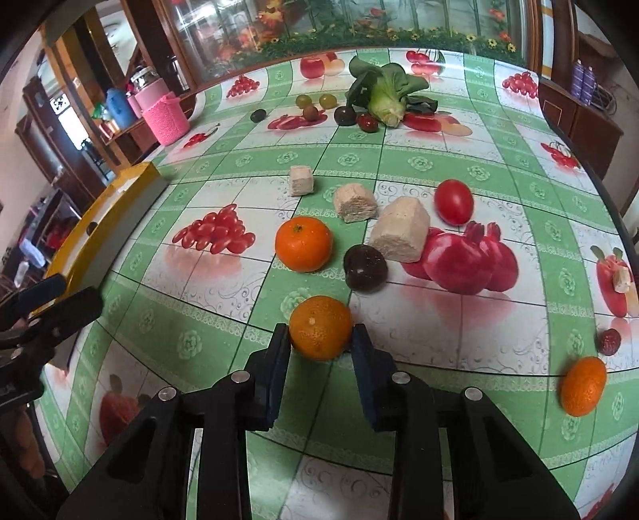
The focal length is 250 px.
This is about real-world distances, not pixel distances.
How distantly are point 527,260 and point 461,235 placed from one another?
55mm

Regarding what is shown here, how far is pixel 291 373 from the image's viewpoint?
0.12m

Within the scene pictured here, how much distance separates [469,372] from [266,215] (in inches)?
7.09

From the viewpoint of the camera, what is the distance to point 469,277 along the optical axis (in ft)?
0.43

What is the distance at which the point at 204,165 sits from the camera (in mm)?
279

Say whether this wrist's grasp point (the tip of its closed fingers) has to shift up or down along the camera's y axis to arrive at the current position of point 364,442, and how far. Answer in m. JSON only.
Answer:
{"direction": "down", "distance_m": 0.049}

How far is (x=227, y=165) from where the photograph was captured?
26.1 cm

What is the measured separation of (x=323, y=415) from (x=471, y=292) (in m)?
0.11

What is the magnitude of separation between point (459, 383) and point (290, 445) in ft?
0.30

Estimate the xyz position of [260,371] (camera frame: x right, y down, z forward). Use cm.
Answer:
(-2.0, 3.8, 8.1)

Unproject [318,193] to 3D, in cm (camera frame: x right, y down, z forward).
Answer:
(0.1, -6.0, 19.6)

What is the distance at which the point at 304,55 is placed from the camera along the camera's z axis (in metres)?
0.81

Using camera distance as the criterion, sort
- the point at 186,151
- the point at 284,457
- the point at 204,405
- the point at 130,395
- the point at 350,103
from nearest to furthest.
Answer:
1. the point at 204,405
2. the point at 284,457
3. the point at 130,395
4. the point at 350,103
5. the point at 186,151

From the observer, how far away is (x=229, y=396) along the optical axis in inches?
2.57

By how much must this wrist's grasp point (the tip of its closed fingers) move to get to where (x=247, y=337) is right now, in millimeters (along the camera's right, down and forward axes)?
(-43, 6, 11)

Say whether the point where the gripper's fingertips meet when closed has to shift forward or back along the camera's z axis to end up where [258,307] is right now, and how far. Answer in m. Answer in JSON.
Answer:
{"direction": "forward", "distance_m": 0.021}

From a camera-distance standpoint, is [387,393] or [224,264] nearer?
[387,393]

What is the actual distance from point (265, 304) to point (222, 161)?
0.22 metres

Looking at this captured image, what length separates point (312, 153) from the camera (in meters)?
0.23

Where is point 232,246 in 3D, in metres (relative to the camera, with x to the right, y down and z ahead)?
(-0.066, -0.016, 0.183)

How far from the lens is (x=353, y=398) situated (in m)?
0.11

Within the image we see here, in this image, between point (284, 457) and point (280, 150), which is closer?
point (284, 457)

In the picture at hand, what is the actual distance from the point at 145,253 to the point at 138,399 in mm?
148

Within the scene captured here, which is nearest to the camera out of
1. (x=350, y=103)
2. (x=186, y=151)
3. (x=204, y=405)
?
(x=204, y=405)

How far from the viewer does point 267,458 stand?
3.86 inches

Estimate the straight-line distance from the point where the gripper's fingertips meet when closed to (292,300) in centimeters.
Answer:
3.0

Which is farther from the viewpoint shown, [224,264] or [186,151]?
[186,151]
